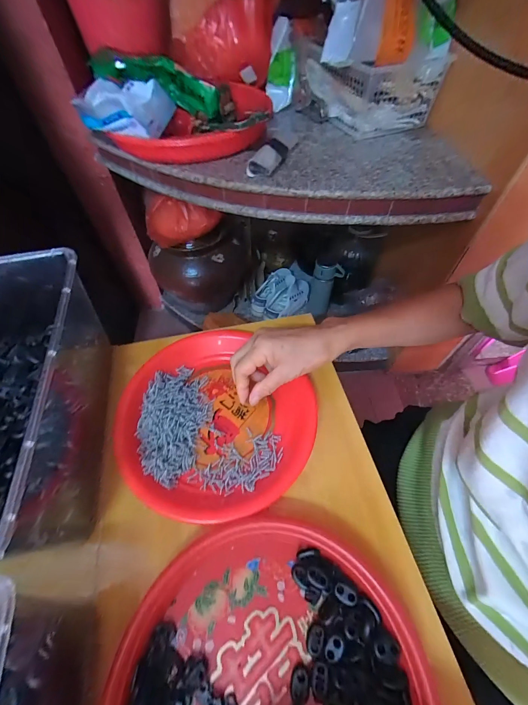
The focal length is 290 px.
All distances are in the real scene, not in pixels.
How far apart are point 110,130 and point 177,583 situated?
679 mm

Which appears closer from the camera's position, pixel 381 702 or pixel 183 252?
pixel 381 702

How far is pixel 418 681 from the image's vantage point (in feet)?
0.716

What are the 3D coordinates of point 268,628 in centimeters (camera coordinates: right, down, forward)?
(0.4, 23.7, 24.7)

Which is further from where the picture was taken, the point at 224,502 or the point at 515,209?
the point at 515,209

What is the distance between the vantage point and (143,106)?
464 mm

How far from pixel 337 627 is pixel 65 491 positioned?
266 millimetres

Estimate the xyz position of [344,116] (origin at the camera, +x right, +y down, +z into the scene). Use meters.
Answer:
(0.165, -0.483, 0.588)

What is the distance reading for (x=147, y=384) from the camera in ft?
1.215

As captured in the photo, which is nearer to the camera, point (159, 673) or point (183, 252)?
point (159, 673)

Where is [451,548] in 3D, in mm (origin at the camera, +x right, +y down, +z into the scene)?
(193, 203, 297)

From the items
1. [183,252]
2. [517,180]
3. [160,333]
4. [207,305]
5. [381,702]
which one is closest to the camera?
[381,702]

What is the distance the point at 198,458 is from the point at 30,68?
80.0cm

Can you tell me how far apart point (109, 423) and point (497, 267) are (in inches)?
19.34

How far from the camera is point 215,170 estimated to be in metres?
0.526

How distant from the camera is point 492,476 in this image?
0.815ft

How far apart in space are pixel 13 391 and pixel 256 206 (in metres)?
0.471

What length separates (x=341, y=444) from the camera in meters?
0.343

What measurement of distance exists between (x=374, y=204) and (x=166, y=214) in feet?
1.653

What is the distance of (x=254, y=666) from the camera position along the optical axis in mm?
236

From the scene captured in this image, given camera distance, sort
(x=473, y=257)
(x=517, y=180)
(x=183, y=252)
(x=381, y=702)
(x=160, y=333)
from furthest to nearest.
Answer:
(x=160, y=333) > (x=183, y=252) > (x=473, y=257) > (x=517, y=180) > (x=381, y=702)

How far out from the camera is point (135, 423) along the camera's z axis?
0.344 m

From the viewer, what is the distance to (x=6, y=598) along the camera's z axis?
15.5 centimetres
